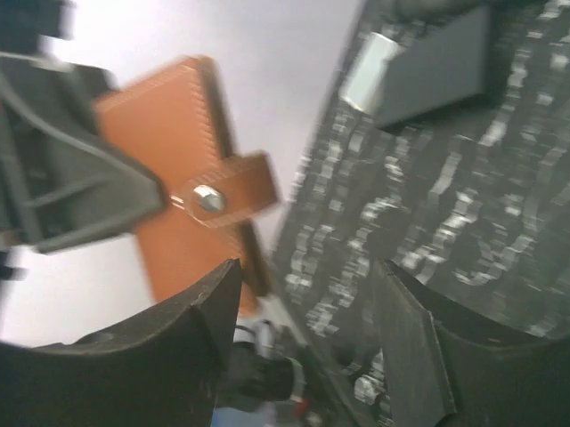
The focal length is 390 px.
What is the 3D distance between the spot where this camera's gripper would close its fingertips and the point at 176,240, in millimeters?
56

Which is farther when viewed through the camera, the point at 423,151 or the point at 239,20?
the point at 239,20

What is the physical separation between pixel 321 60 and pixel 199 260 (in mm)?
661

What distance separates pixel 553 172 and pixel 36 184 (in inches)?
14.50

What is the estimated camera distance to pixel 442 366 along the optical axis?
0.071 m

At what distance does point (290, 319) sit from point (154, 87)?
1.817 feet

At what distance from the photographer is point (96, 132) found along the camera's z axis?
0.208 meters

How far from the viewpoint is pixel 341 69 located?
0.675 m

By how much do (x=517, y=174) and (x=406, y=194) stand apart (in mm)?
144

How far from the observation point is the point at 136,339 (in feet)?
0.243

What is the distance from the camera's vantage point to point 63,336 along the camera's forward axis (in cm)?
76.7

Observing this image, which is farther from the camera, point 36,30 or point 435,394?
point 36,30

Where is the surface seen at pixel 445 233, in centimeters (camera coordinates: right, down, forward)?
(17.2, 2.1, 40.0)

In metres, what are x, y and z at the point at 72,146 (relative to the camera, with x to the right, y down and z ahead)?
(-0.103, -0.033, 0.195)

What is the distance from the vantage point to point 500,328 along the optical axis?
0.073m

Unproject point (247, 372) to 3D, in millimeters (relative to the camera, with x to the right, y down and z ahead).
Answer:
(-50, 211, 514)

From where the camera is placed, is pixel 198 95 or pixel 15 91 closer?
pixel 198 95

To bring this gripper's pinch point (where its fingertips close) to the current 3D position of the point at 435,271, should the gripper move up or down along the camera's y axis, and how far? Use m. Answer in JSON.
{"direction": "down", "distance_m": 0.043}

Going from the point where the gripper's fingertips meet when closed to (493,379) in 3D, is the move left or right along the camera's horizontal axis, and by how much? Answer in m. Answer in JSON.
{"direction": "right", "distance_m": 0.025}

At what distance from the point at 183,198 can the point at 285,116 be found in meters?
0.631

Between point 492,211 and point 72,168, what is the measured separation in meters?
0.342

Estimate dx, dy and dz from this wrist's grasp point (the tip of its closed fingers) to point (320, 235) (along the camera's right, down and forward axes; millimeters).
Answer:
(56, 17, 481)

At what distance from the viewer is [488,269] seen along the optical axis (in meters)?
0.346

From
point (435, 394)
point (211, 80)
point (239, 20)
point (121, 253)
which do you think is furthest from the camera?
point (121, 253)

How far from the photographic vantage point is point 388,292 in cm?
11.8

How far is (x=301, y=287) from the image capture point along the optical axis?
651 mm

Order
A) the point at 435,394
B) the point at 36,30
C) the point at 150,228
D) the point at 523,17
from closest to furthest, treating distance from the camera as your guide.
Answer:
the point at 435,394
the point at 150,228
the point at 36,30
the point at 523,17
